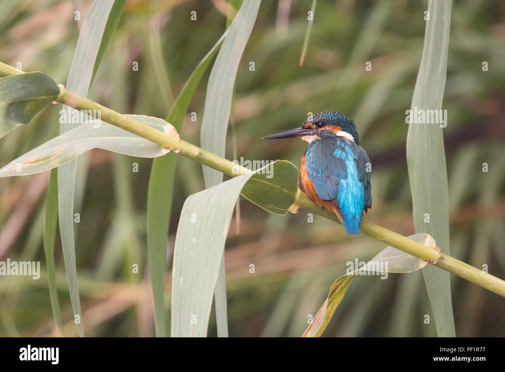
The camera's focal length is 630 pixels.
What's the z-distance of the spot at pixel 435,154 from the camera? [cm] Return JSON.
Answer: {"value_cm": 45.0}
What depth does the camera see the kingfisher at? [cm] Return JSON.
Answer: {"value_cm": 56.7}
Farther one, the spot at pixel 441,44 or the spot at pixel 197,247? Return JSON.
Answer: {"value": "spot at pixel 441,44"}
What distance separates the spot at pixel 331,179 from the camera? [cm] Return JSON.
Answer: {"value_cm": 56.0}
